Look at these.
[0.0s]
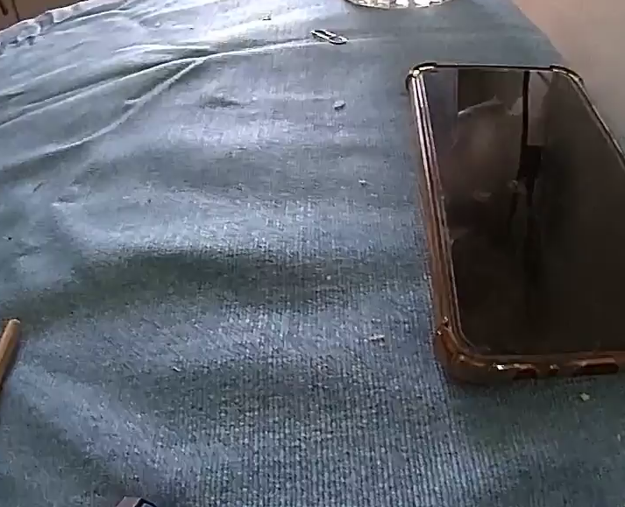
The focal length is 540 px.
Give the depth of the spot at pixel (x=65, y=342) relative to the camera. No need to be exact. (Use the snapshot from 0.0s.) about 16 cm
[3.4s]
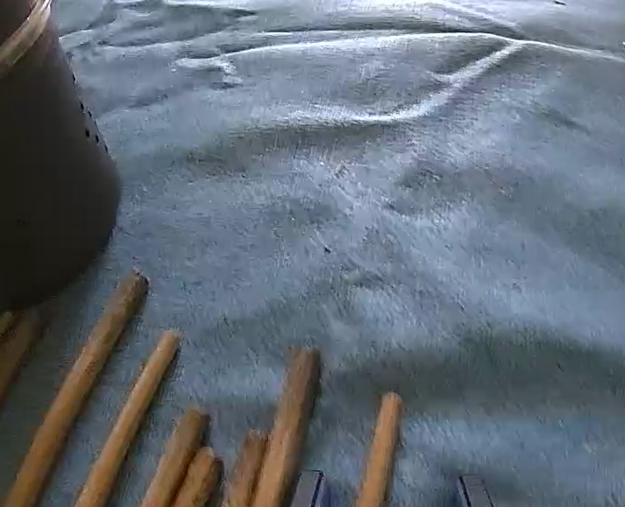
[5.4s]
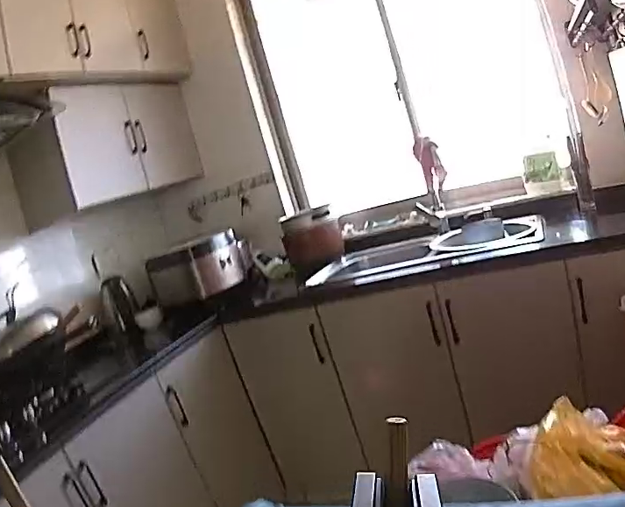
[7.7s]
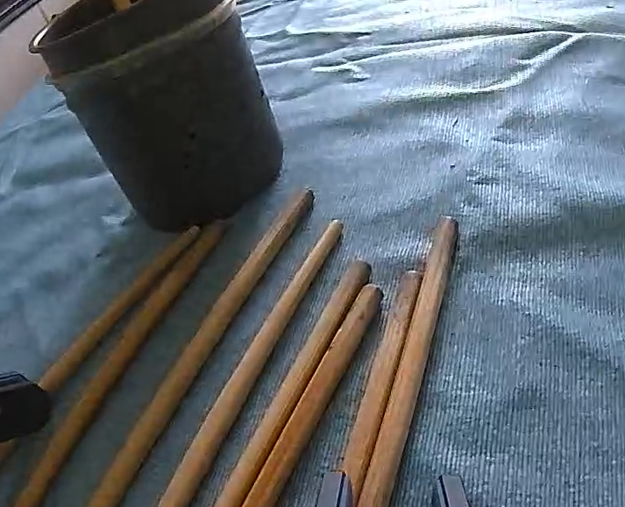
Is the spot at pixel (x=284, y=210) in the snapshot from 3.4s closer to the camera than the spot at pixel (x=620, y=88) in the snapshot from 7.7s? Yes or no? yes
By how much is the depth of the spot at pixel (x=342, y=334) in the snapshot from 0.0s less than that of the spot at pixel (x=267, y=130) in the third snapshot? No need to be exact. 203 cm
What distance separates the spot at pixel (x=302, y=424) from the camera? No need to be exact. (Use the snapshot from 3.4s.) about 13 cm
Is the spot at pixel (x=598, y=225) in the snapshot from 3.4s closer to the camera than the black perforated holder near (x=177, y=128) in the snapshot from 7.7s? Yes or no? yes
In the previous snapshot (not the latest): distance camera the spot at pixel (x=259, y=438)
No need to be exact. about 181 cm
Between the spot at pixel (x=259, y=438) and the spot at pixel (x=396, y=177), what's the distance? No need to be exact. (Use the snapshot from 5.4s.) about 112 cm
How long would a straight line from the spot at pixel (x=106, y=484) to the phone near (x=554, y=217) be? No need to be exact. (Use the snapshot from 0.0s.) about 15 cm
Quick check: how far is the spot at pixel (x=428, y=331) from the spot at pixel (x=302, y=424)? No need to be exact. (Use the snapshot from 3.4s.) about 4 cm
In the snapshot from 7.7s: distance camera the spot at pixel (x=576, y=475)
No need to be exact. about 11 cm
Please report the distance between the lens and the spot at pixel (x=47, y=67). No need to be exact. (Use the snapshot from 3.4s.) about 13 cm
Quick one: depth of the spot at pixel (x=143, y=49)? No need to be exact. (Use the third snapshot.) about 193 cm
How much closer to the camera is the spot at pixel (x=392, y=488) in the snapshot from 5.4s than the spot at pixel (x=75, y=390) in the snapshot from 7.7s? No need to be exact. 8 cm
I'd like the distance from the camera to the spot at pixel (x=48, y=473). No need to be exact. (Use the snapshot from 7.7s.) about 16 cm
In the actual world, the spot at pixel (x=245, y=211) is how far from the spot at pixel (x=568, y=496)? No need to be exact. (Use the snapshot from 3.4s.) about 13 cm
